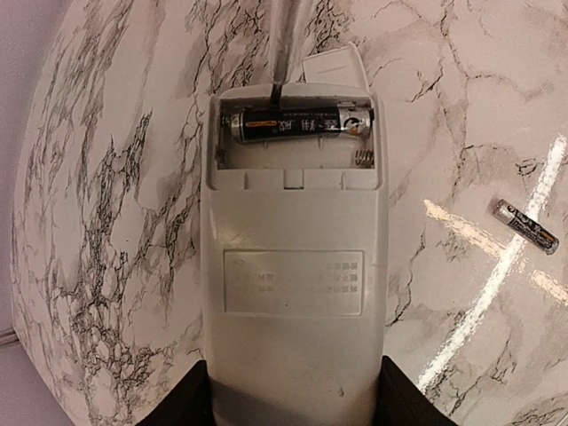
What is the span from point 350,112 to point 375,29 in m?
0.110

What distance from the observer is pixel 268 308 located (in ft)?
0.257

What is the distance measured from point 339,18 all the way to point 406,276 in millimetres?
160

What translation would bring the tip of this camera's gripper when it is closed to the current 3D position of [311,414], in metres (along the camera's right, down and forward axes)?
(0.005, 0.006, -0.016)

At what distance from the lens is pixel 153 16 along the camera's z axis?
0.707ft

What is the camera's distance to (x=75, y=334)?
0.294m

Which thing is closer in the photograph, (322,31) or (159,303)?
(322,31)

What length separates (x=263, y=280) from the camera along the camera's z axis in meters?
0.079

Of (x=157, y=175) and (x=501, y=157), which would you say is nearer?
(x=501, y=157)

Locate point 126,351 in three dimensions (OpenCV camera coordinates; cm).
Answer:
(-16.3, 13.1, 25.0)

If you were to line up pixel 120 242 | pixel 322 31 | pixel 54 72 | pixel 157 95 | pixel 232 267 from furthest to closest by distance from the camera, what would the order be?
pixel 54 72
pixel 120 242
pixel 157 95
pixel 322 31
pixel 232 267

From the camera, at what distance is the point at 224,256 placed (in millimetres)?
80

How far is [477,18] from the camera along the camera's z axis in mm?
125

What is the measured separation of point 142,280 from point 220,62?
7.25 inches

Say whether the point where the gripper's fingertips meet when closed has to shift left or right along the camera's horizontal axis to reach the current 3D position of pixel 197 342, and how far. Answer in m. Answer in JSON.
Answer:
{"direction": "left", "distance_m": 0.072}

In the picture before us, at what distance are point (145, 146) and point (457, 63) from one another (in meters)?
0.230

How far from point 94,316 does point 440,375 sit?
32.6 cm

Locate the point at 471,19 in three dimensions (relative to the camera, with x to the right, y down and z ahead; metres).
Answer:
(0.107, -0.117, 0.126)

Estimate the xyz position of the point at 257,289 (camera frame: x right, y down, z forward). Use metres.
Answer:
(-0.008, 0.019, 0.079)

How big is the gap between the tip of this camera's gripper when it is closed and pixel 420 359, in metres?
0.099

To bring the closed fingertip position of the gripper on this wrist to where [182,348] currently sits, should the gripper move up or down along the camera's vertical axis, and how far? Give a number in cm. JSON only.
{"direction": "down", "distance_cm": 5.1}

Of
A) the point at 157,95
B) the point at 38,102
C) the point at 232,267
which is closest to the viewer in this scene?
the point at 232,267

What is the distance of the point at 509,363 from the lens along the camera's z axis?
0.129 meters

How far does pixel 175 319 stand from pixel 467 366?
21.0 cm

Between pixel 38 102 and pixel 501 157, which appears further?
pixel 38 102

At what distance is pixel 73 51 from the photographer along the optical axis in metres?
0.274

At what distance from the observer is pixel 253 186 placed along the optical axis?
8.1cm
